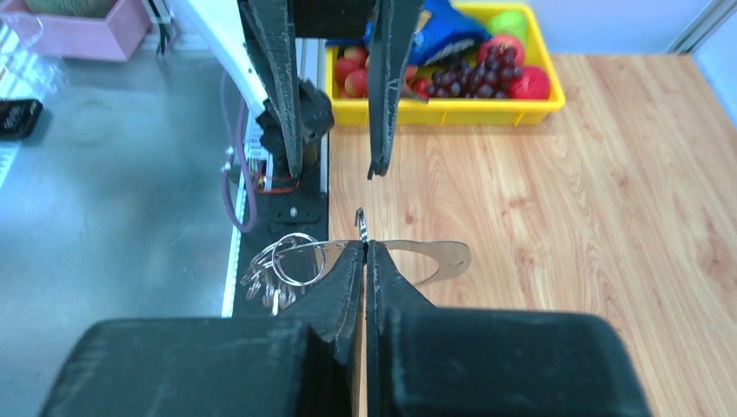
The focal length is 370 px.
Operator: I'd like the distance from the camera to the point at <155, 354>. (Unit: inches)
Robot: 1.3 inches
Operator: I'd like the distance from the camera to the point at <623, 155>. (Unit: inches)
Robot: 23.9 inches
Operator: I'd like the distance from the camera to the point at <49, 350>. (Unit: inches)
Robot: 17.1 inches
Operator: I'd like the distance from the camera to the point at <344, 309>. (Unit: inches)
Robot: 3.2 inches
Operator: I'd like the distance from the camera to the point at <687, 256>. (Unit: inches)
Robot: 20.8 inches
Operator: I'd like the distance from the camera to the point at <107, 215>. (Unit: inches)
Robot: 20.3 inches
